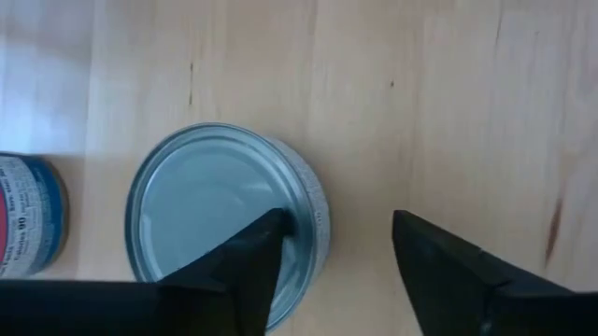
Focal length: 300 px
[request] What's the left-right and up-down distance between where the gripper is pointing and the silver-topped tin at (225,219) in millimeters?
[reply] 38mm left / 1mm up
